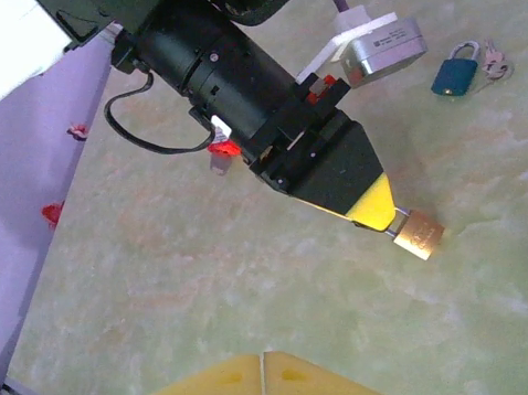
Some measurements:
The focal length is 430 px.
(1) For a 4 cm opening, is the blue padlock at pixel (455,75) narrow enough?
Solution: Yes.
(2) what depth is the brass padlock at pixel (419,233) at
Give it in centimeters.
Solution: 27.8 cm.
